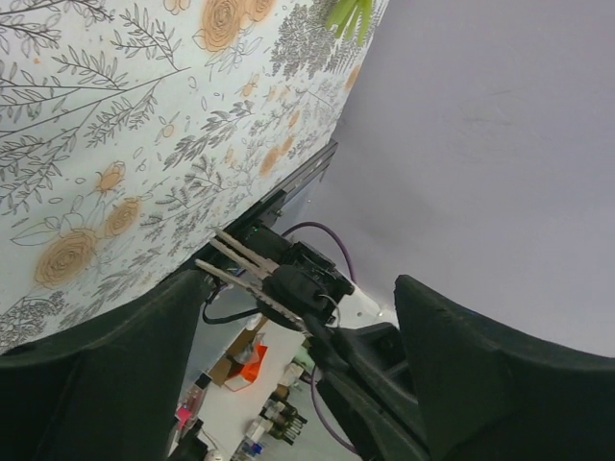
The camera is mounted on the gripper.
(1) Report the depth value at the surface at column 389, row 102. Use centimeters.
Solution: Looking through the camera, the surface at column 389, row 102 is about 60.6 centimeters away.
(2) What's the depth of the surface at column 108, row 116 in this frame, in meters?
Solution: Looking through the camera, the surface at column 108, row 116 is about 0.188 meters away.
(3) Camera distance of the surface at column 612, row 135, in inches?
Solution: From where the picture was taken, the surface at column 612, row 135 is about 19.9 inches away.
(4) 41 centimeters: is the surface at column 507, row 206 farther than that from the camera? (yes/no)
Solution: yes
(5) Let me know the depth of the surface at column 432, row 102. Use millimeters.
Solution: Looking through the camera, the surface at column 432, row 102 is about 578 millimeters away.
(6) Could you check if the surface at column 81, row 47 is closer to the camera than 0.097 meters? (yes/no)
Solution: no
